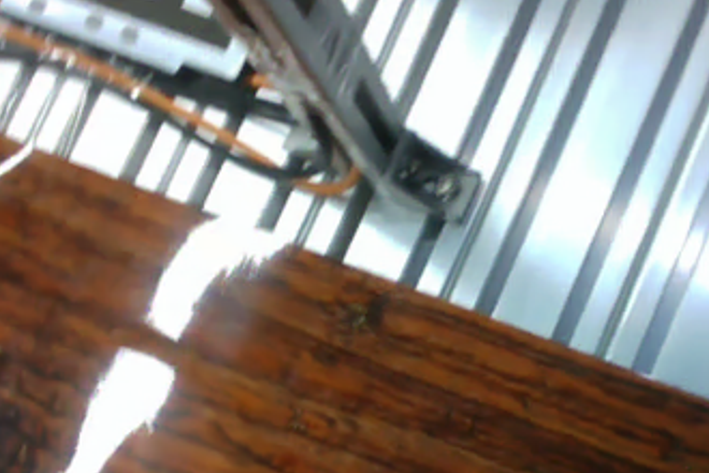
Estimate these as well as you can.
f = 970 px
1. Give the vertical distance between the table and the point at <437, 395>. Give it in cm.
0.0 cm
